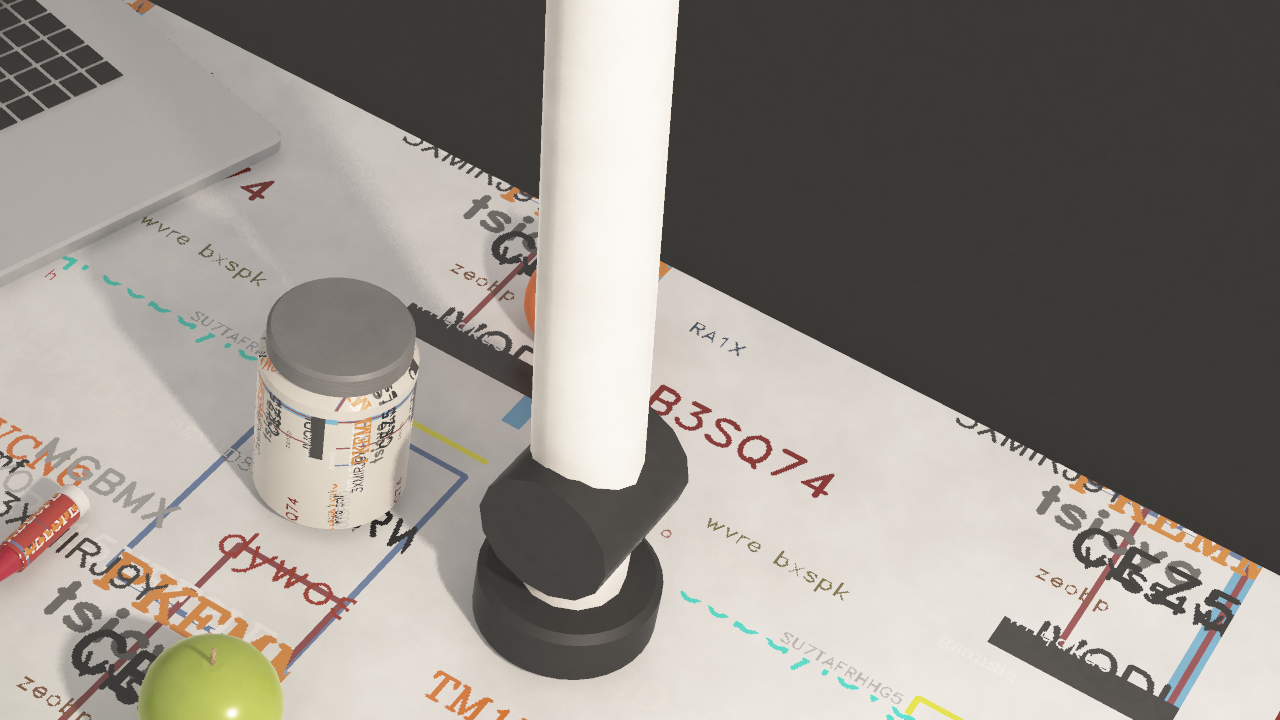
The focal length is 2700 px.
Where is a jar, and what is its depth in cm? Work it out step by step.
Location: (334, 403)
Edge pixels: (329, 528), (343, 278)
Apparent size = sqrt((343 - 329)^2 + (528 - 278)^2) = 250 px
Real size ≈ 13.1 cm
Distance from the camera = focal length * real size / apparent size = 2700 * 13.1 / 250 = 141.5 cm
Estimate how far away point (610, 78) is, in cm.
113.0
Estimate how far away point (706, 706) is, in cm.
136.3
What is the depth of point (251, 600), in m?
1.370
